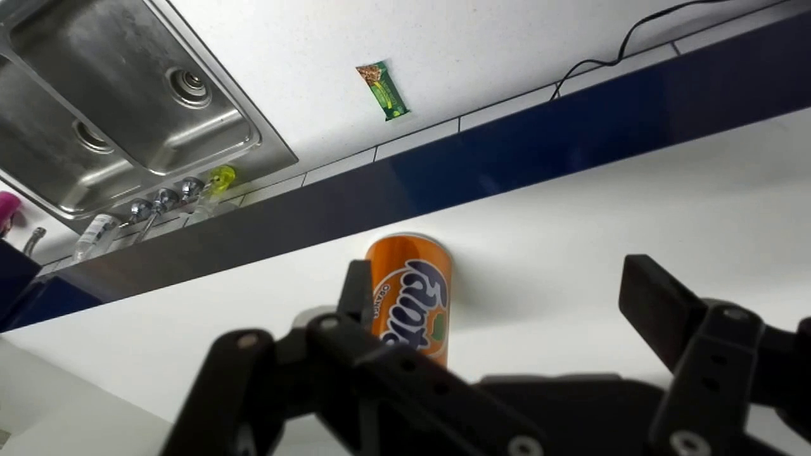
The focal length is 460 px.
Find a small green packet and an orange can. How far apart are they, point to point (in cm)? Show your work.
Small green packet: pixel (376, 75), depth ≈ 90.6 cm
Orange can: pixel (409, 260), depth ≈ 27.1 cm
Difference in the image plane ≈ 32.5 cm
Depth difference = 90.6 - 27.1 = 63.5 cm
Straight-line distance = √(difference in the image plane² + depth difference²) = √(32.5² + 63.5²) = 71.3 cm
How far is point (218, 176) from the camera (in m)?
1.094
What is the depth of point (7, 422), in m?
0.433
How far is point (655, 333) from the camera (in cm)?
13.9
